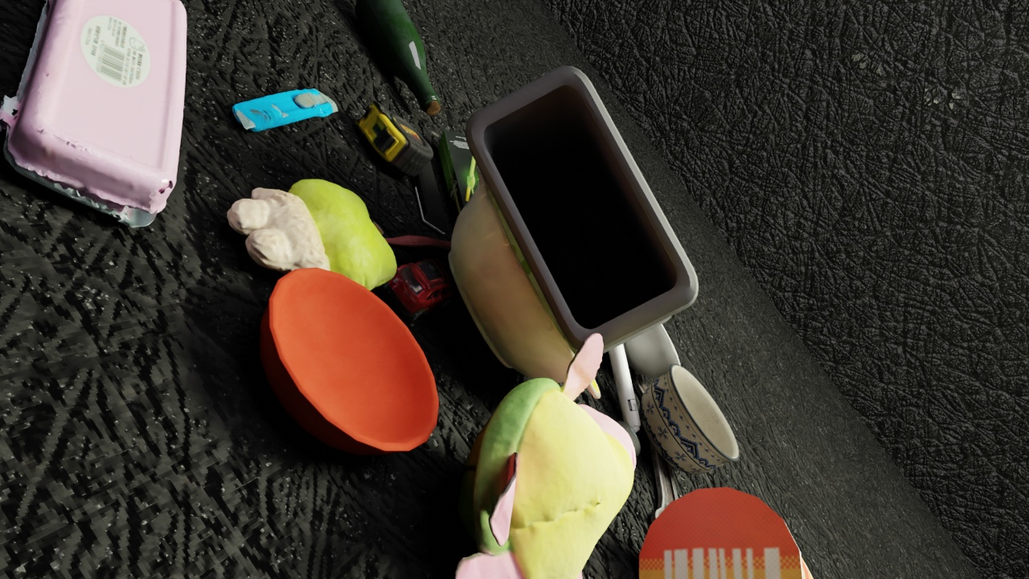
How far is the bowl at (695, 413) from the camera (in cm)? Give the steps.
Opposite edges: (657, 377), (713, 470)
True size: about 11.3 cm
Size in the image = sqrt((713 - 657)^2 + (470 - 377)^2) = 109 px
Focal length: about 740 px
Distance from the camera = focal length * true size / size in the image = 740 * 11.3 / 109 = 76.7 cm
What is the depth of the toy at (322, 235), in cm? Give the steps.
Opposite edges: (226, 215), (392, 250)
True size: about 11.0 cm
Size in the image = sqrt((392 - 226)^2 + (250 - 215)^2) = 170 px
Distance from the camera = focal length * true size / size in the image = 740 * 11.0 / 170 = 47.9 cm
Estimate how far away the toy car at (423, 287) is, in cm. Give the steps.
Opposite edges: (394, 299), (444, 265)
True size: about 4.7 cm
Size in the image = sqrt((444 - 394)^2 + (299 - 265)^2) = 60 px
Distance from the camera = focal length * true size / size in the image = 740 * 4.7 / 60 = 58.0 cm
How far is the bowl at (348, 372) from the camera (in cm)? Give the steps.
Opposite edges: (341, 274), (343, 450)
True size: about 10.1 cm
Size in the image = sqrt((343 - 341)^2 + (450 - 274)^2) = 176 px
Distance from the camera = focal length * true size / size in the image = 740 * 10.1 / 176 = 42.5 cm
